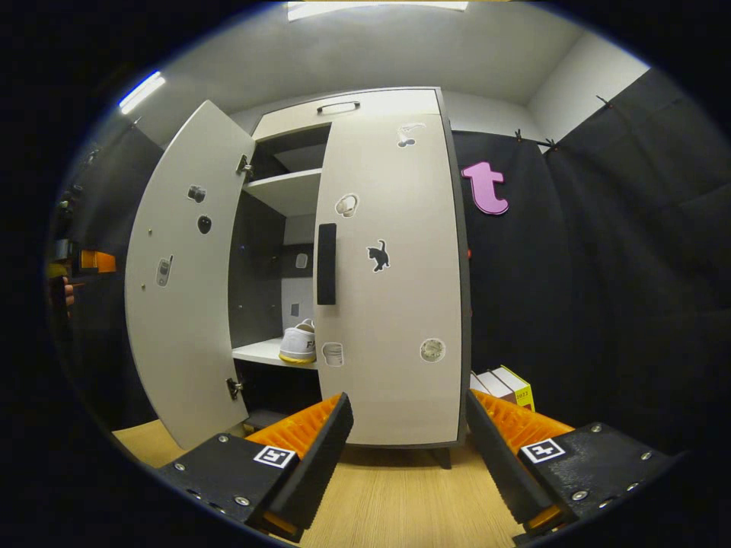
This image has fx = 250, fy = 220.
The books located at (505, 383) lie at roughly 427 mm from the camera.
The camera is separated from the shoe cabinet located at (402, 320) by 380 mm.
Point (445, 202) has a depth from the camera of 392 mm.
Measured from the camera, point (202, 304) is 405 mm away.
The shoe cabinet located at (402, 320) and point (252, 415) are 473 mm apart.
The 3D distance between the books located at (505, 383) and point (372, 205) comes to 511 mm.
